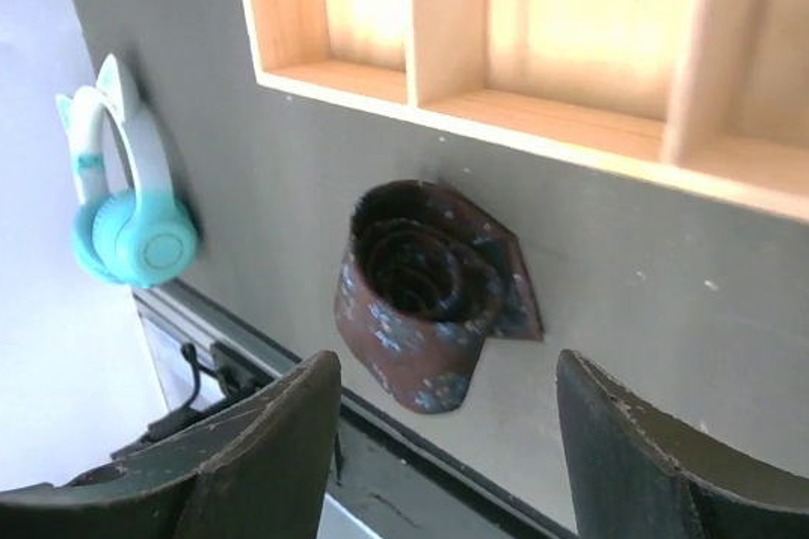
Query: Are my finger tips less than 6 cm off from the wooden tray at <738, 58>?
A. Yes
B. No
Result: B. No
